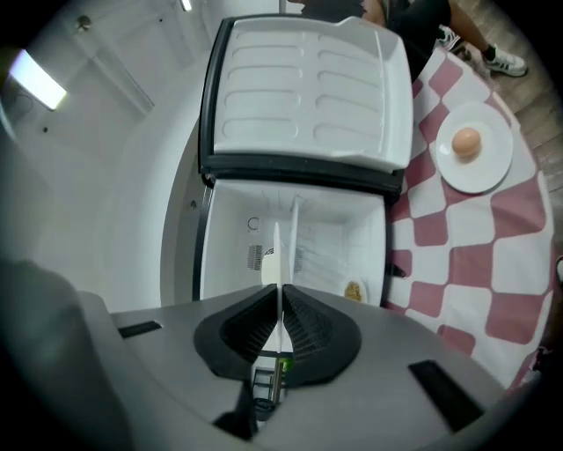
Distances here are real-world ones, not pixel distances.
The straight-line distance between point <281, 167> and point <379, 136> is 8.6 inches.
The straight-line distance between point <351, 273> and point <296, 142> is 15.9 inches.
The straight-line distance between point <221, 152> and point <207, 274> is 10.2 inches.
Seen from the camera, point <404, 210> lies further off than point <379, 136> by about 1.9 inches.
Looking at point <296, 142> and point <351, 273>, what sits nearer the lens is point <296, 142>.
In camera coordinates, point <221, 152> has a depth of 9.0 inches.
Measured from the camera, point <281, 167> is 9.4 inches away.
